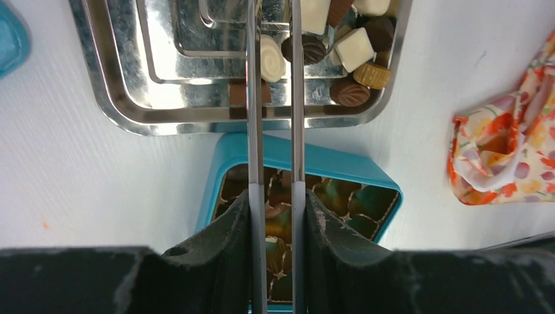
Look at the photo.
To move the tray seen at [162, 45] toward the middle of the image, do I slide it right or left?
right

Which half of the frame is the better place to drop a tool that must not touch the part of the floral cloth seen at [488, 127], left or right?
left

